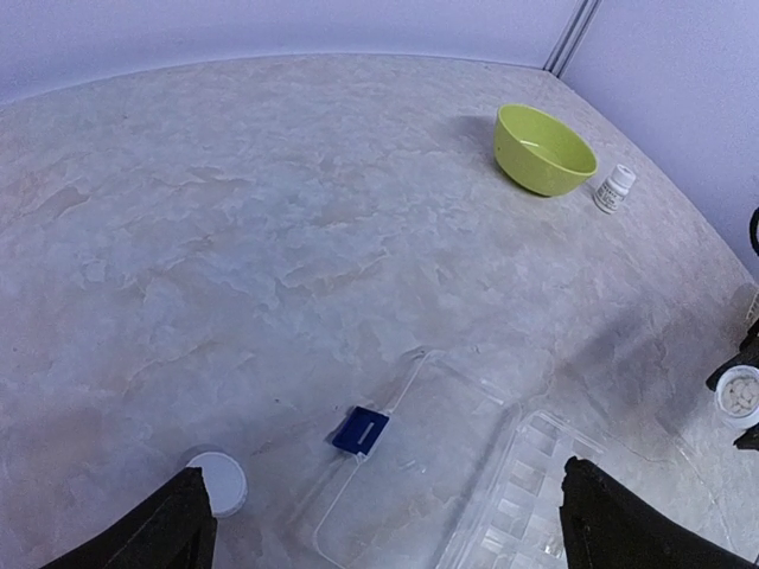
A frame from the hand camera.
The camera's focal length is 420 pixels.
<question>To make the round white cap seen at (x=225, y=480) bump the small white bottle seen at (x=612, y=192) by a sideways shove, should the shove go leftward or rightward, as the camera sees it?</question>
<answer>rightward</answer>
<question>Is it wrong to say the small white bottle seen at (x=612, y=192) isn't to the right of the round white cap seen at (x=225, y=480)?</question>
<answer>yes</answer>
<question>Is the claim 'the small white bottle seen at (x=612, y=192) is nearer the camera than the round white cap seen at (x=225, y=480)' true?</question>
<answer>no</answer>
